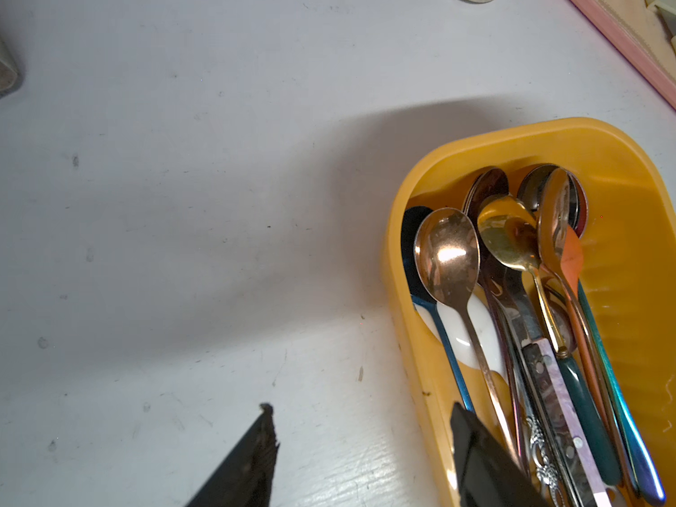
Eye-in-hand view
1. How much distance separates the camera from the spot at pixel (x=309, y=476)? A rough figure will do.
17 cm
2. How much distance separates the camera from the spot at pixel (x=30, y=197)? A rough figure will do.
18 cm
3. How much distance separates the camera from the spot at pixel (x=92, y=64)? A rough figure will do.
19 cm
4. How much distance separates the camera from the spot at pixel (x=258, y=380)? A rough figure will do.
18 cm
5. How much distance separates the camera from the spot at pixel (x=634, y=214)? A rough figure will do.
16 cm
